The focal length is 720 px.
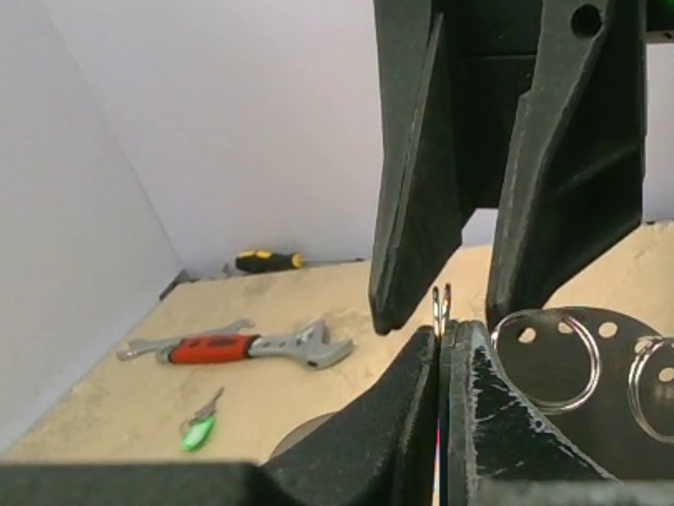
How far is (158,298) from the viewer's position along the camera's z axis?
3.452ft

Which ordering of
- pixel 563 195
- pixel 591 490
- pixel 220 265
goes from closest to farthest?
pixel 591 490
pixel 563 195
pixel 220 265

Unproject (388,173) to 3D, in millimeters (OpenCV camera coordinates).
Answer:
(13, -19, 176)

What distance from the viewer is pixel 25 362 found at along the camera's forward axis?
2.889ft

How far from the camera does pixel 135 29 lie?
0.914 m

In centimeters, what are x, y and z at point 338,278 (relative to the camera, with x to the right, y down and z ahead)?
(0.6, 3.0, 87.3)

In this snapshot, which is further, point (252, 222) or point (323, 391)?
point (252, 222)

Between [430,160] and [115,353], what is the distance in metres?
0.797

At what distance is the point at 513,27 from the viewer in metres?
0.191

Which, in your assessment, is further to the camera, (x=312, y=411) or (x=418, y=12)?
(x=312, y=411)

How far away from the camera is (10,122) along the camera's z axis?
89.5cm

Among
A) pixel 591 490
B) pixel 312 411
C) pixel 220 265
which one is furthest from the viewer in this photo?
pixel 220 265

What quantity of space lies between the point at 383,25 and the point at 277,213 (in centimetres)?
79.4

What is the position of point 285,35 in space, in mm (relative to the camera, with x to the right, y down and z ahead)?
(-56, -248, 833)

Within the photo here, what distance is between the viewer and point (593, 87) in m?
0.175

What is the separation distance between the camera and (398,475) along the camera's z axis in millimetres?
77

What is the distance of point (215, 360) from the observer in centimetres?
80.3

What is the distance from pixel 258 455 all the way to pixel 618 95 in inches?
20.61

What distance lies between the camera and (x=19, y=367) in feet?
2.862

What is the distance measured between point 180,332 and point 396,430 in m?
0.842

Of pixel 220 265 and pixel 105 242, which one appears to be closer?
pixel 105 242

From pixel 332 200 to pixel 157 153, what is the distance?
0.249 metres
